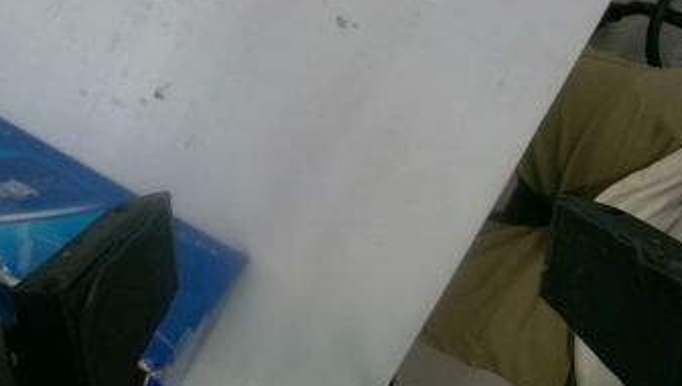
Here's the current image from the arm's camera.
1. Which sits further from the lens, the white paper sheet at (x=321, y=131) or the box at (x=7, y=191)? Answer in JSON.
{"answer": "white paper sheet"}
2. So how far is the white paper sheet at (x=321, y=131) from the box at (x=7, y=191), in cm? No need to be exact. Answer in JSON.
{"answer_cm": 20}
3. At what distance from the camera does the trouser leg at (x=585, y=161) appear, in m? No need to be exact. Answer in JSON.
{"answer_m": 0.46}
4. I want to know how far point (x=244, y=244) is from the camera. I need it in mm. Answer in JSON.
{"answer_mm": 332}
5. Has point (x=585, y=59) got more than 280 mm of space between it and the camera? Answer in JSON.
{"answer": true}
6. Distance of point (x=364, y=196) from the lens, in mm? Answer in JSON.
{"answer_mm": 333}
